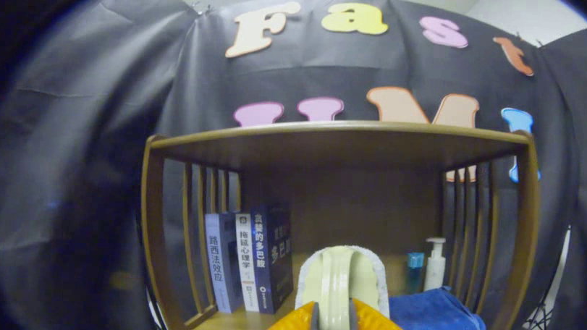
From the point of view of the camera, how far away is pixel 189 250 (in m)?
0.377

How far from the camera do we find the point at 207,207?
1.564 feet

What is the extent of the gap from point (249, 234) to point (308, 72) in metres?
0.528

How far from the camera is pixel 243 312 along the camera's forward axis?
40.6cm

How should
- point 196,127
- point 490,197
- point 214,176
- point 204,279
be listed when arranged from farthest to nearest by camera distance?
point 196,127 → point 214,176 → point 204,279 → point 490,197

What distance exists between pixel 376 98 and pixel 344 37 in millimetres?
295

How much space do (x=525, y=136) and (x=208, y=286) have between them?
62.2 centimetres

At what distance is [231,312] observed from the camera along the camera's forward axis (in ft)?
1.313

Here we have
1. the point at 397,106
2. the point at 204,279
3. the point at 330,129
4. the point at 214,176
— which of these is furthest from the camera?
the point at 397,106

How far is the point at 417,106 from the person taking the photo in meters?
0.583

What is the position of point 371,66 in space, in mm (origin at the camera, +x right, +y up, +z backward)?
(211, 350, -627)

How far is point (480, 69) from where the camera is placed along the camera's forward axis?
22.68 inches

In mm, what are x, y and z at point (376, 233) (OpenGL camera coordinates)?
(200, -188, -530)

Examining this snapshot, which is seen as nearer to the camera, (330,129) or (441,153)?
(330,129)

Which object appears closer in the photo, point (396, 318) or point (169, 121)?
point (396, 318)

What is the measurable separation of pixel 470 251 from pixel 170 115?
0.879m

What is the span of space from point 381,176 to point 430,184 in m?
0.130

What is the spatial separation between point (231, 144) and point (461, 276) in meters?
0.507

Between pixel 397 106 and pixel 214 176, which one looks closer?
pixel 214 176

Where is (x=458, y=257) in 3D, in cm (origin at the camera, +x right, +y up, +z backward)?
(34.7, -21.2, -37.4)

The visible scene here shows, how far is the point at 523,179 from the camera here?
0.667 feet

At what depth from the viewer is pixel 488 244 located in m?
0.274

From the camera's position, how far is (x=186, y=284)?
59.4 cm
